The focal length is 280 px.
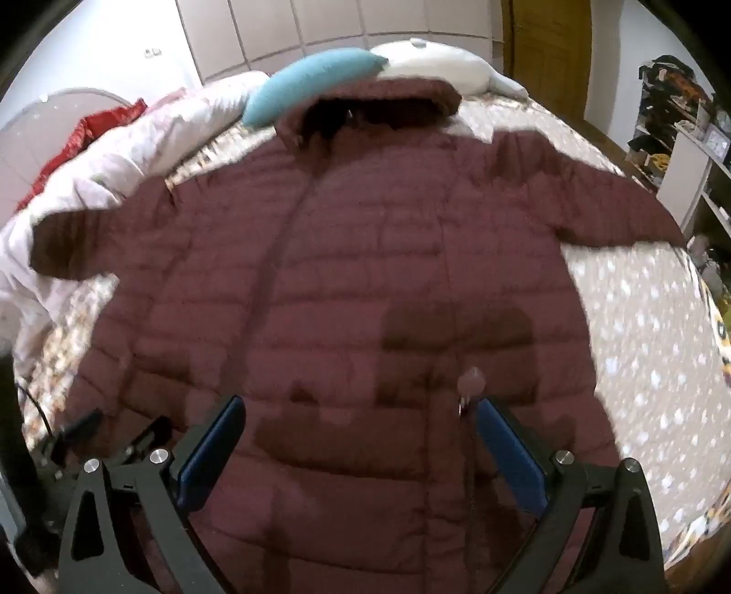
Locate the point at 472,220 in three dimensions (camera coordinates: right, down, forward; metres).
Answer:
(0.093, -0.080, 0.213)

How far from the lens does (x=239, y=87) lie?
2.326 feet

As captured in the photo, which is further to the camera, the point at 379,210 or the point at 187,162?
the point at 187,162

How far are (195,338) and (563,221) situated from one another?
1.112 ft

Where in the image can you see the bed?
(640, 320)

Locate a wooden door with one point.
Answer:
[548,50]

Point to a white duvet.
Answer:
(137, 151)

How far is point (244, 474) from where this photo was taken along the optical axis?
5.06 inches

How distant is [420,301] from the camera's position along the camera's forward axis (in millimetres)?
177

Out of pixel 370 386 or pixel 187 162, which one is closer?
pixel 370 386

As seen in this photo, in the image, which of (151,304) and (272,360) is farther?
(151,304)

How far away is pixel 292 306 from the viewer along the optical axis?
0.636 feet

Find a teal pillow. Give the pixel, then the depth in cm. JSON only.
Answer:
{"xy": [311, 82], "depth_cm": 55.5}

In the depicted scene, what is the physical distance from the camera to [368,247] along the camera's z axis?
0.21 meters

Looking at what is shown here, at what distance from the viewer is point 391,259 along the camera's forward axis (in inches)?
7.92

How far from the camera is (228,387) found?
0.17 metres

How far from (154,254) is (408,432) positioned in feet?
1.09

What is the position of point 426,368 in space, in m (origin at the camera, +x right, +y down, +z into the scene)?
(0.037, 0.029, 0.152)

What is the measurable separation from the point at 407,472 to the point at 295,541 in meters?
0.07

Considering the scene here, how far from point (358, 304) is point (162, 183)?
403 millimetres

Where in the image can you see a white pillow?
(439, 64)

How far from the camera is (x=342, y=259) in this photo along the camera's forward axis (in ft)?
0.69
